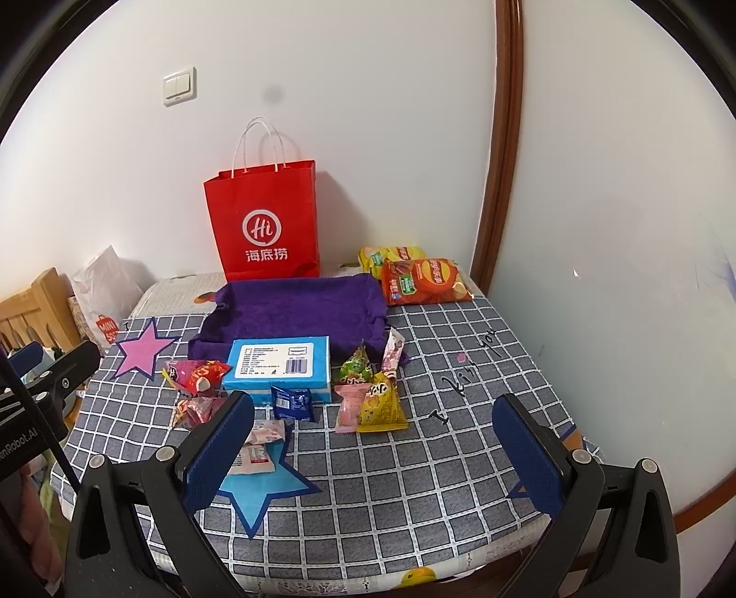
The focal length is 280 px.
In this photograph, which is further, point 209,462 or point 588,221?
point 588,221

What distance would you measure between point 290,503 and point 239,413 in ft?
0.860

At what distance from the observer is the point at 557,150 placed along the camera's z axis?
0.438m

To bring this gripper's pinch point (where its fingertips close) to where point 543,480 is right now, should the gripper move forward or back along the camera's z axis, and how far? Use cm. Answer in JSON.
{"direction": "back", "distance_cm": 6.6}

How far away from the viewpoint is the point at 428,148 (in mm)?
598

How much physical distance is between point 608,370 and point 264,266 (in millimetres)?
747

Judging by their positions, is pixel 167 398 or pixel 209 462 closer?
pixel 209 462

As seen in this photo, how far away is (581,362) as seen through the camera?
472 mm

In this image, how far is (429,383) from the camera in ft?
1.405

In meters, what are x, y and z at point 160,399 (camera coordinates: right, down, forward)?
(-0.358, 0.144, 0.358)

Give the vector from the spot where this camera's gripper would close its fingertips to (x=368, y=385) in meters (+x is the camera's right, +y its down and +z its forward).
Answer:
(-0.010, 0.068, 0.270)

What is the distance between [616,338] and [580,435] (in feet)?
0.637

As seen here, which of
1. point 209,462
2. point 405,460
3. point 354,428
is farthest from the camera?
point 354,428

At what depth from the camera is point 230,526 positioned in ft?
0.758

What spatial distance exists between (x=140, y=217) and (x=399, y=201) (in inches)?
27.61

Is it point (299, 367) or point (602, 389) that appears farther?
point (602, 389)

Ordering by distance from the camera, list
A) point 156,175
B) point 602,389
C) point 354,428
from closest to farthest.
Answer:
point 354,428
point 602,389
point 156,175

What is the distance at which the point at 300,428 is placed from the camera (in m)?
0.362

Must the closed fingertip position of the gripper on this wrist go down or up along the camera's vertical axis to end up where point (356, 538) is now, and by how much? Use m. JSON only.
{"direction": "down", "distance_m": 0.216}

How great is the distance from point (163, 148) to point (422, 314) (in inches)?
28.80

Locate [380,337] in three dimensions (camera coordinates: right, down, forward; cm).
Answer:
(1.0, 3.9, 46.1)

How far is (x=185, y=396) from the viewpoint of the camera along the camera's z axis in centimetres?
37.3

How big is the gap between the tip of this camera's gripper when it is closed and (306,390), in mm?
259

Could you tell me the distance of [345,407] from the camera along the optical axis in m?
0.372

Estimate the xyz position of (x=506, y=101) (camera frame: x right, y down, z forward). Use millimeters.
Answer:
(331, -529, 503)

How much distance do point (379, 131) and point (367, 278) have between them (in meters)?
0.348

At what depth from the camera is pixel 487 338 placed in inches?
20.45
